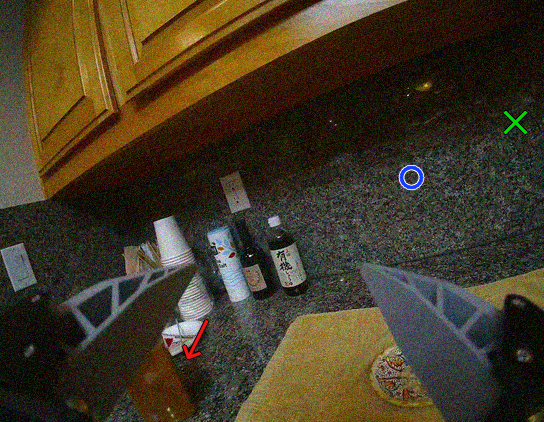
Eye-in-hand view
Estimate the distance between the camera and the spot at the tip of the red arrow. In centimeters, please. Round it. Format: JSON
{"value_cm": 51}

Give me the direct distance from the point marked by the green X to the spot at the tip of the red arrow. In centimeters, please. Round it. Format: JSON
{"value_cm": 87}

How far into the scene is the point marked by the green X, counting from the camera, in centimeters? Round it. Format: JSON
{"value_cm": 45}

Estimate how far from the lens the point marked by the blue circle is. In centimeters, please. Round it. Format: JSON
{"value_cm": 56}

